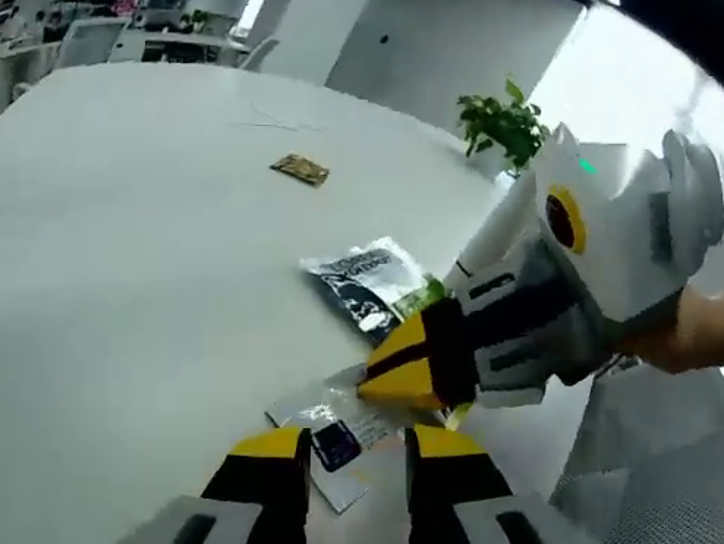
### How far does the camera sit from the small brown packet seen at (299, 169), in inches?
14.1 inches

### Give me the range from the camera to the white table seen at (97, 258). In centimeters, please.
15.0 centimeters

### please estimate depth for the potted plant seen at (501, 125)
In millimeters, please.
867 millimeters

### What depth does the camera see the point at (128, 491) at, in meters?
0.078 meters

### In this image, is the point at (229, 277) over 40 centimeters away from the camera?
no

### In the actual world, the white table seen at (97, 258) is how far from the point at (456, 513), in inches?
9.1 inches

